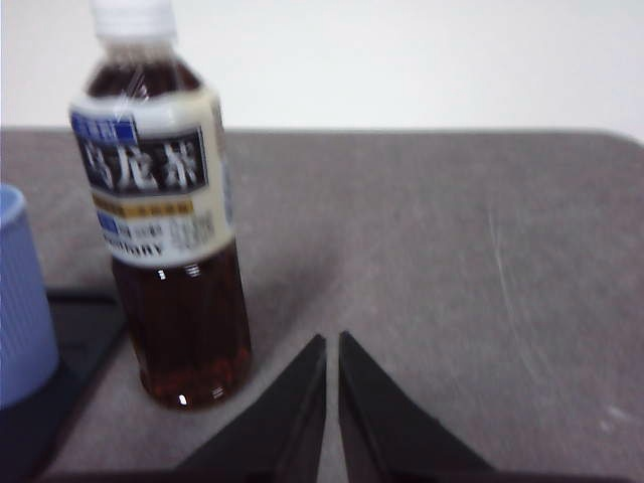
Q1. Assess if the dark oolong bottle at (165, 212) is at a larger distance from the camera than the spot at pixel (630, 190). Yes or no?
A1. no

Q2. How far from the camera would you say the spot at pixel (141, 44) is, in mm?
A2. 176 mm

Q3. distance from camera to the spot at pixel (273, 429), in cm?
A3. 7.6 cm

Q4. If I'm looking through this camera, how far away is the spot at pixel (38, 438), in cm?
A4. 23.3 cm

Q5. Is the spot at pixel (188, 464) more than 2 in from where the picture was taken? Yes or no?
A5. yes

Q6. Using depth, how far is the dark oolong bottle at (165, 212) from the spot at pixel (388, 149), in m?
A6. 0.460 m

